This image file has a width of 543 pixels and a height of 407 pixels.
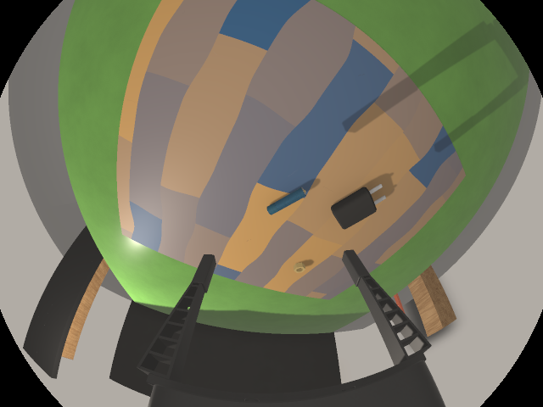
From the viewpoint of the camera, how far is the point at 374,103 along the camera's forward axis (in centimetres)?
13.1

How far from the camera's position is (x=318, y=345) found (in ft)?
1.798

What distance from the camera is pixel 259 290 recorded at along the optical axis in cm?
32.3

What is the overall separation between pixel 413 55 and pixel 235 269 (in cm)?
36.8

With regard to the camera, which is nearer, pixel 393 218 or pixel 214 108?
pixel 214 108

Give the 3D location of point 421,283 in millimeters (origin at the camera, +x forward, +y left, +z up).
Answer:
(1156, -1386, -742)

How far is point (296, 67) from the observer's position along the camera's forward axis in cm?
11.8

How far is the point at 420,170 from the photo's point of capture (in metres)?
0.171

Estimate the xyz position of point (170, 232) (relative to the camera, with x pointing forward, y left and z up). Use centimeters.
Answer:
(22.8, 14.3, -4.2)

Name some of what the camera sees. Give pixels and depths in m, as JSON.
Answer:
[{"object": "battery", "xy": [286, 201], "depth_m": 0.186}, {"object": "nut", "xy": [299, 269], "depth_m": 0.271}, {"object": "charger", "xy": [355, 207], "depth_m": 0.181}]

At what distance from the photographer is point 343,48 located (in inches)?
4.10

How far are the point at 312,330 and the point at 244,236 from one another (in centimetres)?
56.4

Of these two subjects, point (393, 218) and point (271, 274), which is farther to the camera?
point (271, 274)

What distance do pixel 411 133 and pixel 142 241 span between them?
1.318 ft

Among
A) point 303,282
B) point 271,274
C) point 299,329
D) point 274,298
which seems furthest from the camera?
point 299,329

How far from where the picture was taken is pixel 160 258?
268 millimetres

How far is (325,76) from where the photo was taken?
0.121 m

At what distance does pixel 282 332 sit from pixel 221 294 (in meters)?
0.385
